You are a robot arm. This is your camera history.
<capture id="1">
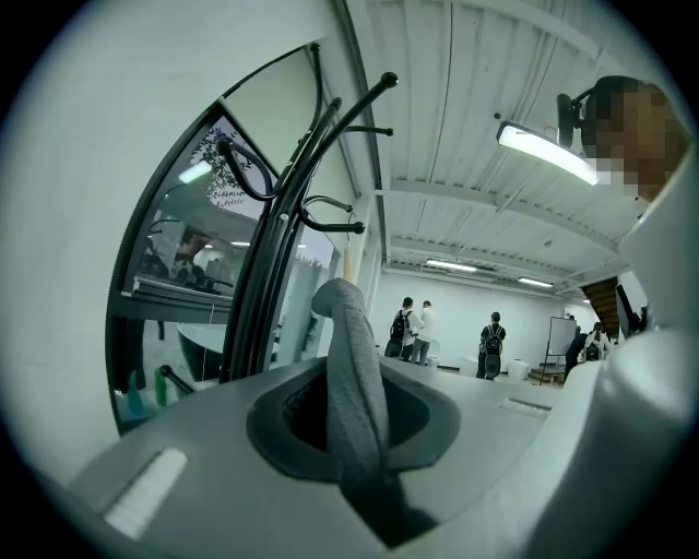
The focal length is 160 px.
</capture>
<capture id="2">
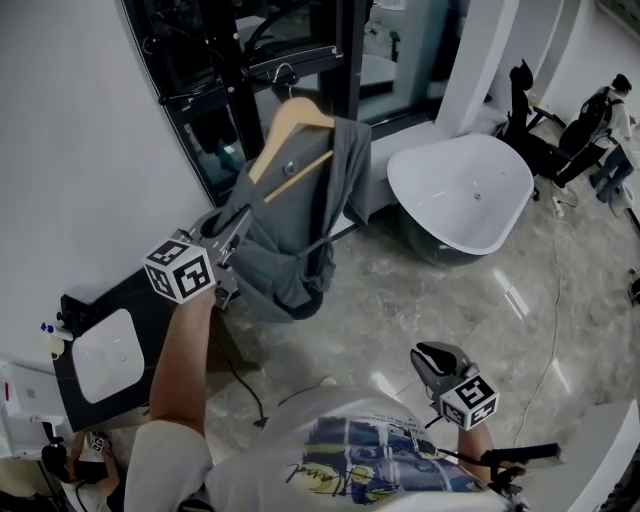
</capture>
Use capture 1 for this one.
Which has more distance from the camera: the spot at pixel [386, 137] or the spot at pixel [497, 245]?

the spot at pixel [497, 245]

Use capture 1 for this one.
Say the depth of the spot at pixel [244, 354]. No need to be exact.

19cm

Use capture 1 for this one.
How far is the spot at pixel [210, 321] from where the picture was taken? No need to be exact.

55cm

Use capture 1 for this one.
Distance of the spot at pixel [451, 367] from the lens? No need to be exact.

331cm

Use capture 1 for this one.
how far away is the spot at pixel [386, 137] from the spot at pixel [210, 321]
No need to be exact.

174cm

